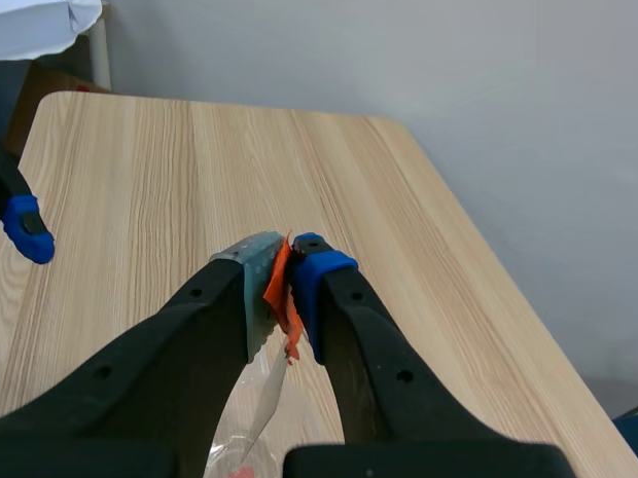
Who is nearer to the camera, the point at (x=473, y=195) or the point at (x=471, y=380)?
point at (x=471, y=380)

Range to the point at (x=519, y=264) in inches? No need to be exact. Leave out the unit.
35

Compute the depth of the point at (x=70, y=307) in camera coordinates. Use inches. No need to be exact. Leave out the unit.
15

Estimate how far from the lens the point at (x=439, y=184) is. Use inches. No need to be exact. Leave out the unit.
26

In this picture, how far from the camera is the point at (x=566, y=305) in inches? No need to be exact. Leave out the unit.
37

